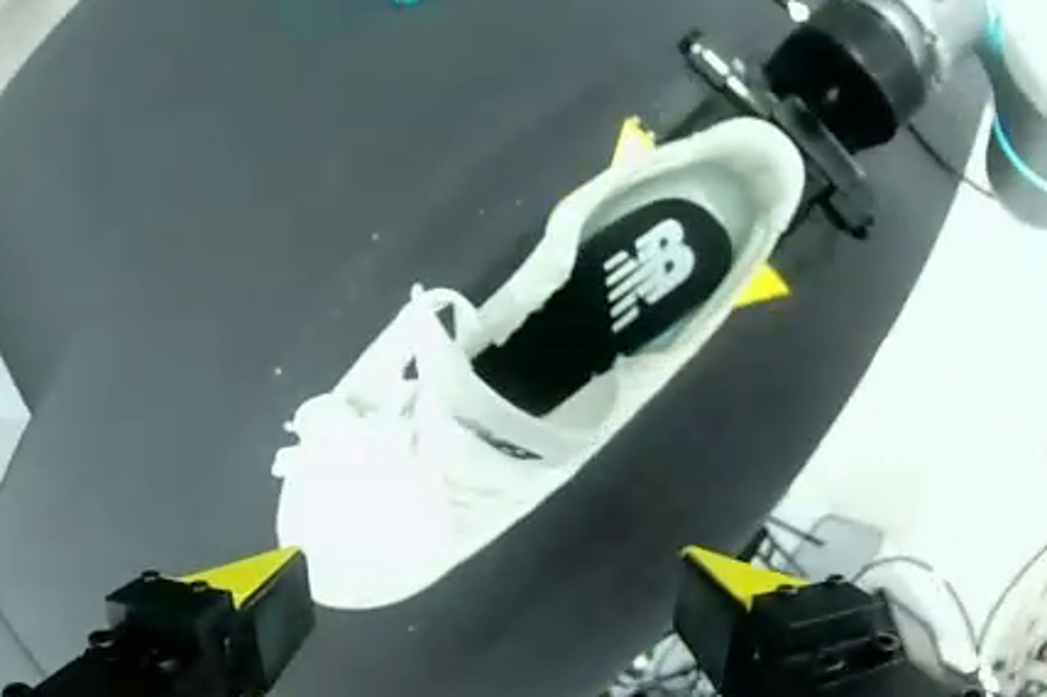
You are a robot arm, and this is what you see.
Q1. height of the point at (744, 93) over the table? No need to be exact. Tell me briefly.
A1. Its height is 65 millimetres.

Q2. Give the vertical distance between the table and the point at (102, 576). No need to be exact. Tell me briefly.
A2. Its height is 0 millimetres.

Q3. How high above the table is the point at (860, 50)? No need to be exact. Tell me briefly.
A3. It's 140 millimetres up.

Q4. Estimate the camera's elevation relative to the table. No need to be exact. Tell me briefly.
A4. It's 273 millimetres up.

